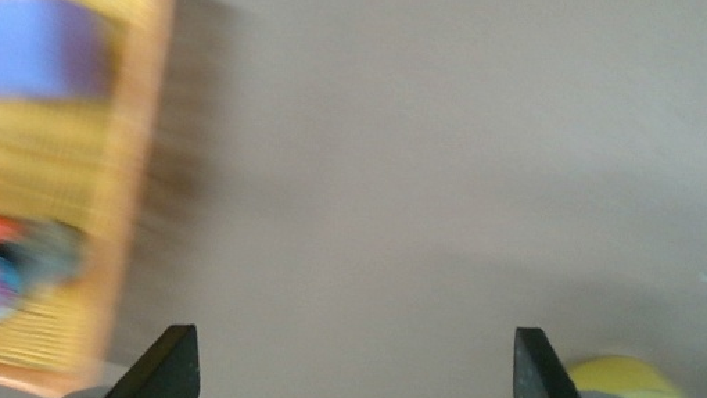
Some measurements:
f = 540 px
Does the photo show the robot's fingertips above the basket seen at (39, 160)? no
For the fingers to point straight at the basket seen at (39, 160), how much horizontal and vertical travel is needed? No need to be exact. left: 10 inches, then up: 2 inches
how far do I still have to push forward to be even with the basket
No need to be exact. 9 inches
